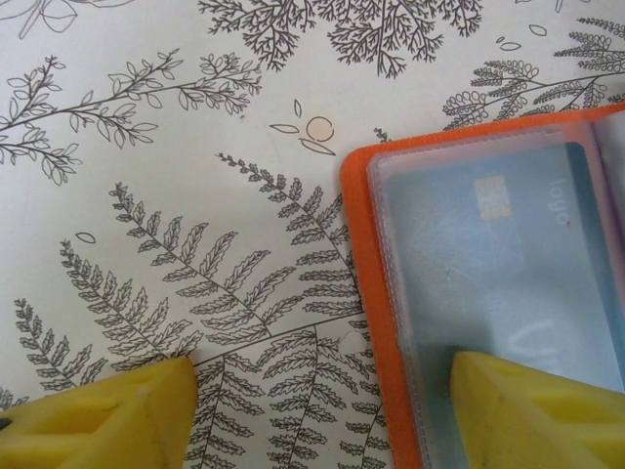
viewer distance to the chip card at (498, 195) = 97 mm.
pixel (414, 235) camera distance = 97 mm.
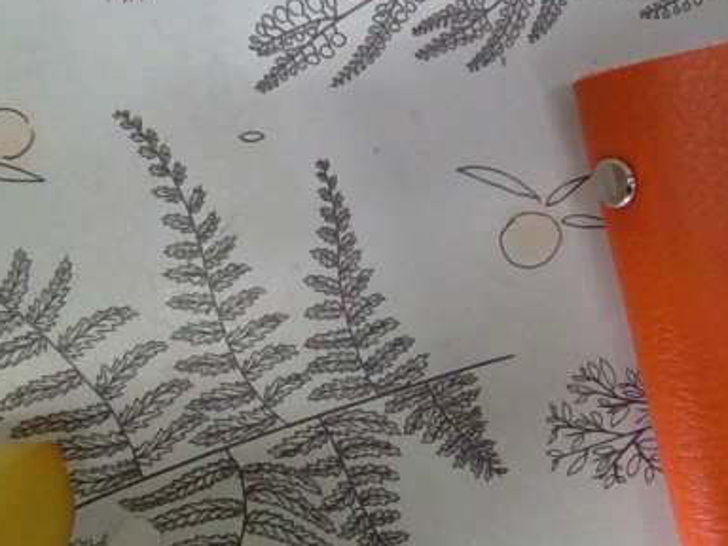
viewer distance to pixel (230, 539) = 106 mm.
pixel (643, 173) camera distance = 89 mm.
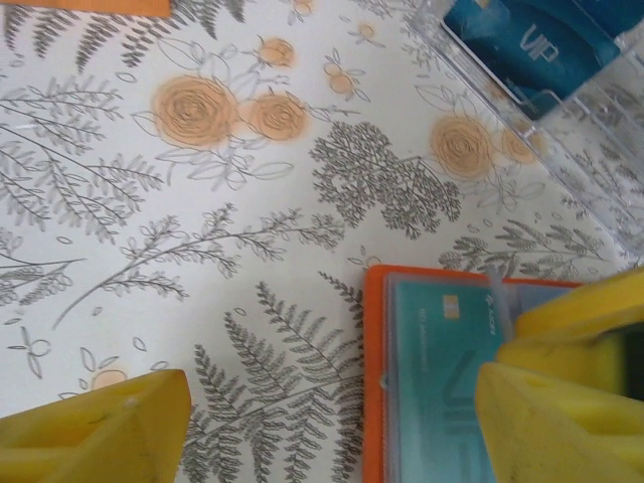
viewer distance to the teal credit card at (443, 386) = 172 mm.
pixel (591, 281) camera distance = 222 mm.
